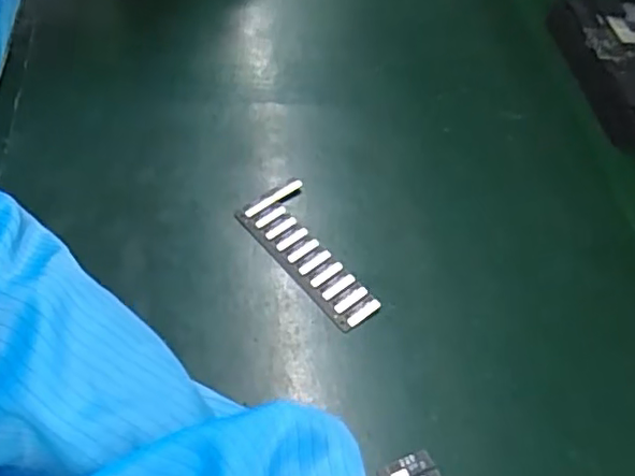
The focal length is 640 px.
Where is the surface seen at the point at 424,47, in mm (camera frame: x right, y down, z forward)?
(82, -145, 490)

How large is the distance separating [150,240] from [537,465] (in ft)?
0.744

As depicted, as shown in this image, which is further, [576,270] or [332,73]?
[332,73]

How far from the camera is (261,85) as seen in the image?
1.436 feet

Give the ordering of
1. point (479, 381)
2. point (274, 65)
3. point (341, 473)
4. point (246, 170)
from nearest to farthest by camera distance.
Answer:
point (341, 473), point (479, 381), point (246, 170), point (274, 65)

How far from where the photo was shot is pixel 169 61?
0.458 meters

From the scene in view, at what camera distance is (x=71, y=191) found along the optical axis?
1.209ft

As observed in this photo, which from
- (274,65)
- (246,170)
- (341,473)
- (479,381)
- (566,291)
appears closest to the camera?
(341,473)

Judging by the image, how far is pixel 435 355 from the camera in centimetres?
31.8

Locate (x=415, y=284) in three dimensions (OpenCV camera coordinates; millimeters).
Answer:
(52, 25, 342)

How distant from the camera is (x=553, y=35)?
1.575ft

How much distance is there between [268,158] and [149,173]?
0.071m

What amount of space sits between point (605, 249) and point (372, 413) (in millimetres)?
175

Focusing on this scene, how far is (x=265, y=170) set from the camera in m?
0.386

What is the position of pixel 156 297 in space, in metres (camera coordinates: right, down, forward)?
(-0.084, 0.031, 0.328)

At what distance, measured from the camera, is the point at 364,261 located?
346mm

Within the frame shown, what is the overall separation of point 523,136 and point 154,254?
0.245m

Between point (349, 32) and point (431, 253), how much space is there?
0.690 feet

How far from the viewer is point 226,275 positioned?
1.114 feet

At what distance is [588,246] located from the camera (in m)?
0.370

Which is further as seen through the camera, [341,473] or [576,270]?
[576,270]

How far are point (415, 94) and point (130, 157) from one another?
20.5cm
